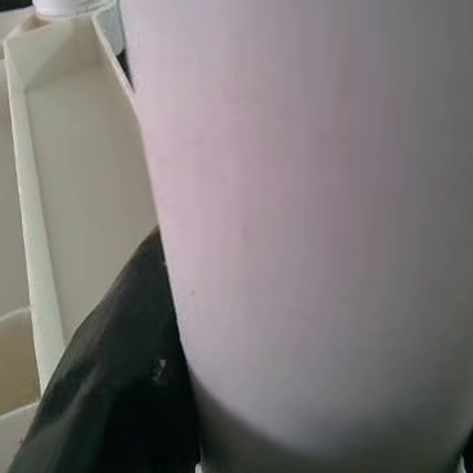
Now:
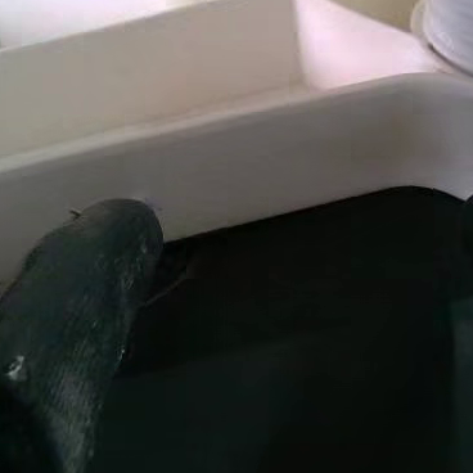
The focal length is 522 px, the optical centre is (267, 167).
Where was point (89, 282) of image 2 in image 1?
on the gripper
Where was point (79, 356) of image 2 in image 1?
on the gripper
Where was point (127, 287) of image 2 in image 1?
on the gripper
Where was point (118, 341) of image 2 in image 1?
on the gripper
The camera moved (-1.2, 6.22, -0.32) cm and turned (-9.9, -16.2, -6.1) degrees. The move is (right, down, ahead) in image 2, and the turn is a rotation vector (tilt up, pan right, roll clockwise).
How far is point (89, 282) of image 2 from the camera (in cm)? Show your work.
Same point in image 1: it moves with the camera, so can't triangulate
Estimated depth ≈ 7.0 cm
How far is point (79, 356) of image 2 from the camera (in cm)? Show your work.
Same point in image 1: it moves with the camera, so can't triangulate
Estimated depth ≈ 6.4 cm
